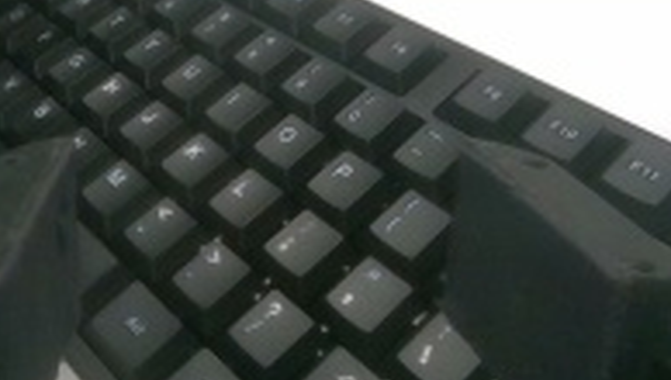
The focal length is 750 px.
> Could you estimate how far the spot at (669, 219) is from the camera?
0.167 m.
> How far is the spot at (344, 57) located from the spot at (454, 274)?
0.111 m.
> Estimate the camera's range to the spot at (454, 274).
0.107 m.
